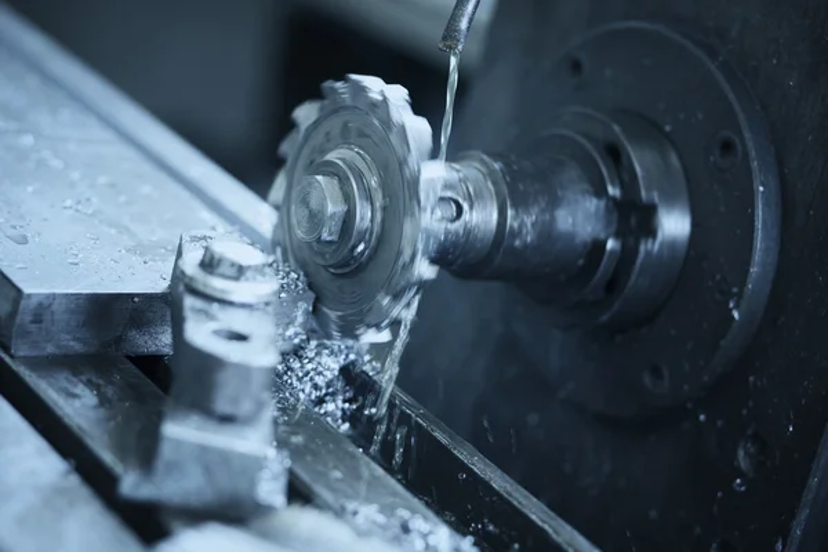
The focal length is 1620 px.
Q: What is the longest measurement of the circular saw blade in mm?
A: 113 millimeters
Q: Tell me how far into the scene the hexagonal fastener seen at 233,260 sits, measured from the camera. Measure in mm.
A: 640 millimeters
